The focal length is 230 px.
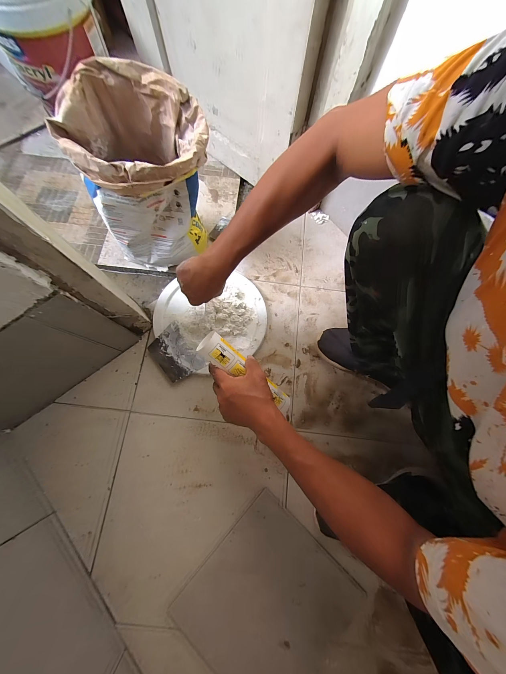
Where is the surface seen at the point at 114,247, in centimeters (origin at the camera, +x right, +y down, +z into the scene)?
(-45.3, -29.3, 73.9)

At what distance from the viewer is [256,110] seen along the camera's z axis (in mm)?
619

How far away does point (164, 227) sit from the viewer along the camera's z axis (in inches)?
22.65

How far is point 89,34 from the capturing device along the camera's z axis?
0.692 m

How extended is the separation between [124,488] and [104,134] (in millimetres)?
762

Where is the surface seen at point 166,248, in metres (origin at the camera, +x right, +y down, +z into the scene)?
(-0.233, -0.238, 0.609)

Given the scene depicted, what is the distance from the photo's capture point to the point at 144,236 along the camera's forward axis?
0.576m

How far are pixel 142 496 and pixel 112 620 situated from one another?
0.230 meters

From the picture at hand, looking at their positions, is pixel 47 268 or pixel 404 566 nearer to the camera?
pixel 404 566

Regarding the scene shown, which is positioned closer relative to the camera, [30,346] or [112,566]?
[30,346]

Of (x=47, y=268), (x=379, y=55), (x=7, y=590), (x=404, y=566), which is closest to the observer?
(x=404, y=566)

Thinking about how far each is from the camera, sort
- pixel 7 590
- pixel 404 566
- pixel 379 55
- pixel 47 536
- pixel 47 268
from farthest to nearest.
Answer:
pixel 47 536, pixel 379 55, pixel 7 590, pixel 47 268, pixel 404 566

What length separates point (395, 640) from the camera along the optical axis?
48.4cm

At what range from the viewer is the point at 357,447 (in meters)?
0.575

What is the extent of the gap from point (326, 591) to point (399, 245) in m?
0.700

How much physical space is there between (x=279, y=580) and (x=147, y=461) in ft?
1.262

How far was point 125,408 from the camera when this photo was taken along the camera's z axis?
0.570 m

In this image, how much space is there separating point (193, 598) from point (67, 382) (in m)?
0.558

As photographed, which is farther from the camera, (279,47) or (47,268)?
(279,47)

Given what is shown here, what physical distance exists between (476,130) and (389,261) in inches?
4.57

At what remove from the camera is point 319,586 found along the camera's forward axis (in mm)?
494

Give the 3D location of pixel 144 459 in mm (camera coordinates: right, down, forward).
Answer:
(-260, 291, 539)

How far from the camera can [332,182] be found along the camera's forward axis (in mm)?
316
